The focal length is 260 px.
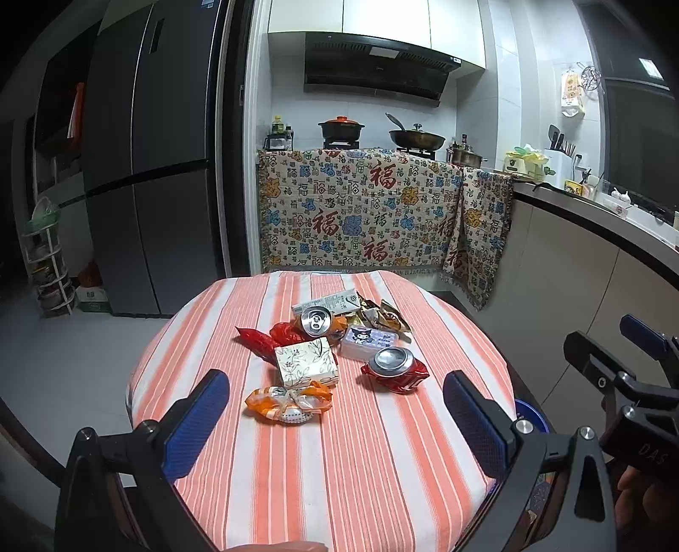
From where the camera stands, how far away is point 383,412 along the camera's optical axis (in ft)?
1.068

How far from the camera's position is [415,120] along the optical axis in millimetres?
1410

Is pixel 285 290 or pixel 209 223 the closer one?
pixel 285 290

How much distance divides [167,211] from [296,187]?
612 millimetres

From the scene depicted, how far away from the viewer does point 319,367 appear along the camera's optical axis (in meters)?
0.351

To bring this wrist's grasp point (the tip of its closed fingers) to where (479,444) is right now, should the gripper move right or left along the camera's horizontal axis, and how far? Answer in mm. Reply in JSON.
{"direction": "right", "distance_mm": 51}

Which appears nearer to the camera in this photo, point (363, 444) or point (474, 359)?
point (363, 444)

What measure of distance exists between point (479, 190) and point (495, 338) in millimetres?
687

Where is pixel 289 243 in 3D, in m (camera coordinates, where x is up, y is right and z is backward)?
(0.221, -0.213, -1.158)

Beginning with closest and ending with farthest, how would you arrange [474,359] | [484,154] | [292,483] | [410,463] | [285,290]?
[292,483], [410,463], [474,359], [285,290], [484,154]

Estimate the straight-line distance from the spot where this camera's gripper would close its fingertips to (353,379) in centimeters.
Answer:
26.7

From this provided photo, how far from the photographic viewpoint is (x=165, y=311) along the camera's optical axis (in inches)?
47.96

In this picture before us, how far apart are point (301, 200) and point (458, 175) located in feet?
2.499

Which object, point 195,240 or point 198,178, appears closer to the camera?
point 198,178

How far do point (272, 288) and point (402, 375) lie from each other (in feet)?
1.246

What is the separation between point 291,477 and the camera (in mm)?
236

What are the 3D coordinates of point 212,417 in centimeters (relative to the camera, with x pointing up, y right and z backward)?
(-5.4, -5.3, -9.2)

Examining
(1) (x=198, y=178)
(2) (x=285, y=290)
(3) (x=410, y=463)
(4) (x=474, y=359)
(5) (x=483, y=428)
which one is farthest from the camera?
(1) (x=198, y=178)

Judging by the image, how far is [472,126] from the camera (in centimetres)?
123.4

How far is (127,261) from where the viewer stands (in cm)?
103.9

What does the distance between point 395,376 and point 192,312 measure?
429mm

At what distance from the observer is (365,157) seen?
39.36 inches

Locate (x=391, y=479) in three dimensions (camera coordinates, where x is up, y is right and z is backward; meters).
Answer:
(-0.218, 0.064, -0.237)

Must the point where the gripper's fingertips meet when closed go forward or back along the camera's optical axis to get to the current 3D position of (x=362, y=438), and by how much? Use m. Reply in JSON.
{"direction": "forward", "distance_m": 0.159}

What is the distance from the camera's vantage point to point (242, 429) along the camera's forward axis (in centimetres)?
28.3

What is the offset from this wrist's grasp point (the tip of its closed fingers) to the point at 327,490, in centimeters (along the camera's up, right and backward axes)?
(-18.6, -0.9, -9.4)

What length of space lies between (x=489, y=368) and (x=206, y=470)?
46.9cm
